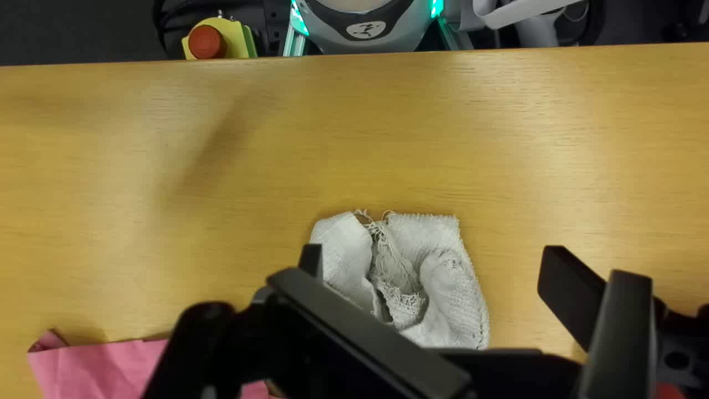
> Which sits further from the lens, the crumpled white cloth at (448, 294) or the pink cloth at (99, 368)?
the pink cloth
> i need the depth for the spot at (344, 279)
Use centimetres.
38.3 centimetres
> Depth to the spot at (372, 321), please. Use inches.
3.7 inches
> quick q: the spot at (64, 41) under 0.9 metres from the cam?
no
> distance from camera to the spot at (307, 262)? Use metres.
0.137 metres
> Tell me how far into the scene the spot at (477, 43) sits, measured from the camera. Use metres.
0.503 metres
